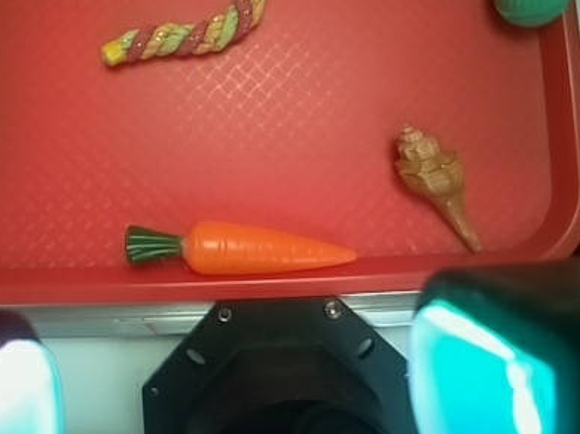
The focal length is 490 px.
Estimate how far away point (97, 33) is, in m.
0.290
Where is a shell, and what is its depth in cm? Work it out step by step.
Position in the image: (435, 179)
Edge pixels: (429, 201), (461, 169)
Size in the image = √((461 - 429)² + (201 - 169)²) = 45 px
Real size ≈ 2.5 cm
Distance = focal length · real size / size in the image = 490 · 2.5 / 45 = 27.2 cm
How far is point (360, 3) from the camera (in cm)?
29.4
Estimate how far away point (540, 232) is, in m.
0.286
